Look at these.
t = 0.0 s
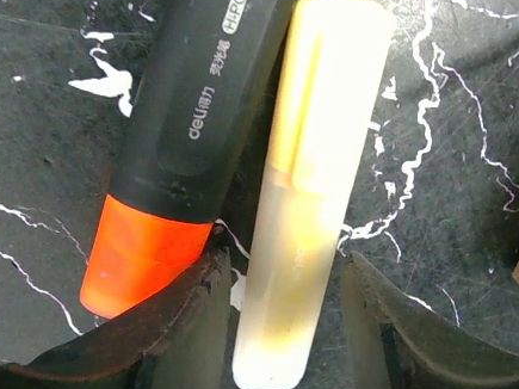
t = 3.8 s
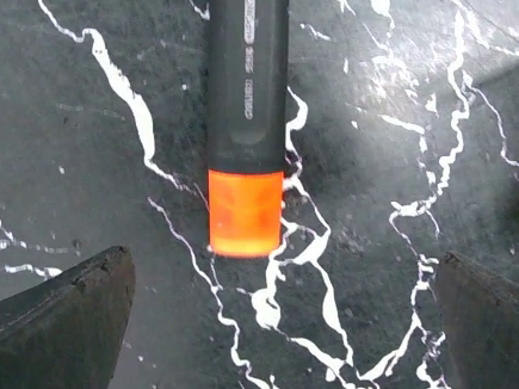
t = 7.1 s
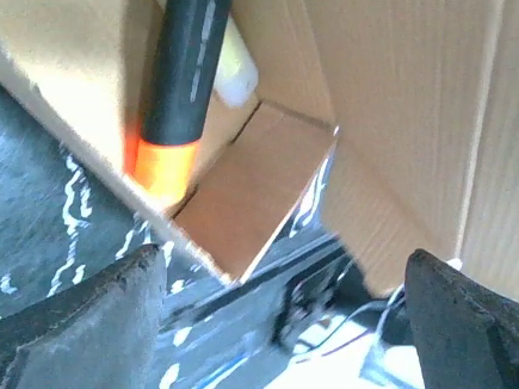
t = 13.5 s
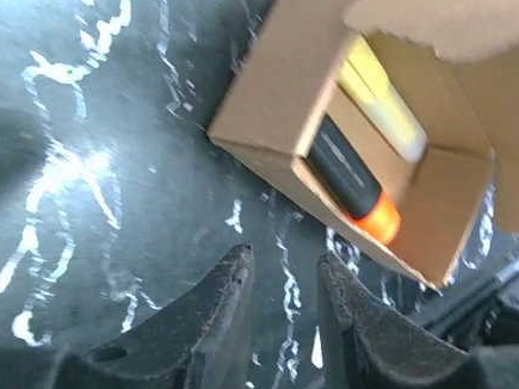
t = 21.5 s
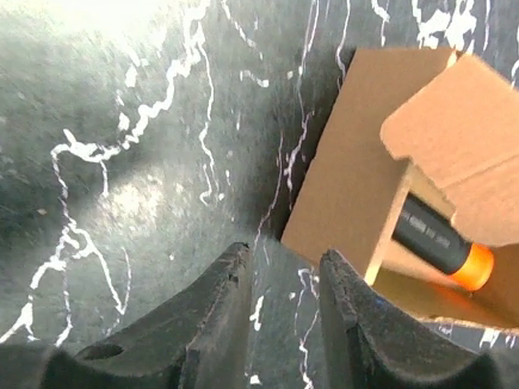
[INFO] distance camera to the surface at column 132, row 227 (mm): 185
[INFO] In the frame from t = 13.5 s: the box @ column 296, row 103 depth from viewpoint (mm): 197
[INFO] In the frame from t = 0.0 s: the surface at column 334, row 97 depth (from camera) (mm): 118
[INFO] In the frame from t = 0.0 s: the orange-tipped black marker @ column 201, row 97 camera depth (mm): 113
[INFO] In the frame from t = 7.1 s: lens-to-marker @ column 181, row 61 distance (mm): 188
